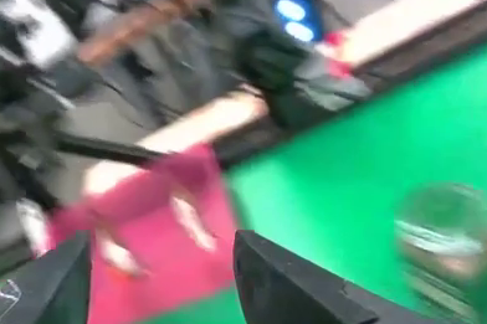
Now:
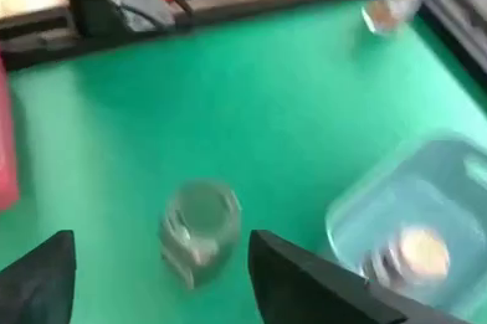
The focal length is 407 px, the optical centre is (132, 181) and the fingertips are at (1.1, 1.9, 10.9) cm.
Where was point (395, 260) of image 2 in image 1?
out of view
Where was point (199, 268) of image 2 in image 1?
[465, 279]
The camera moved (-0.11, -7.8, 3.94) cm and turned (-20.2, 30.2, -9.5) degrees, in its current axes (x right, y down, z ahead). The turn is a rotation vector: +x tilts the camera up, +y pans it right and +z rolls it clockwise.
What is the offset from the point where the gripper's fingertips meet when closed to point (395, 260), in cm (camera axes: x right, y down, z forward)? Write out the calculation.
Same point in image 1: out of view, so can't triangulate
Estimated depth ≈ 28.0 cm
Right of the camera ≈ 18.4 cm
Down from the camera ≈ 5.5 cm
From the fingertips = (right, down, depth) - fingertips = (18.4, 5.5, 28.0) - (1.1, 1.9, 10.9) = (17.3, 3.6, 17.1) cm
If I closed now, would that point be between the fingertips? no
